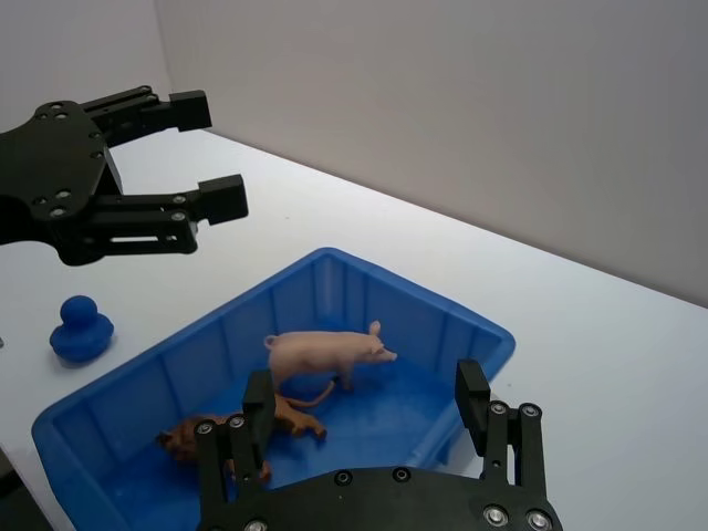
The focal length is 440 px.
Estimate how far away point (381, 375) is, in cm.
34.7
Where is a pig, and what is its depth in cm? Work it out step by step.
Position in the image: (299, 353)
Opposite edges: (270, 367), (388, 351)
Span in pixels = sqrt((388 - 270)^2 + (367 - 351)^2) = 119 px
Real span: about 8.7 cm
Depth = focal length * real span / span in pixels = 440 * 8.7 / 119 = 32.2 cm
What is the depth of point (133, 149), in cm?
73.1
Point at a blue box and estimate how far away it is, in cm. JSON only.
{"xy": [112, 478], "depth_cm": 27.4}
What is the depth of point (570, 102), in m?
0.42
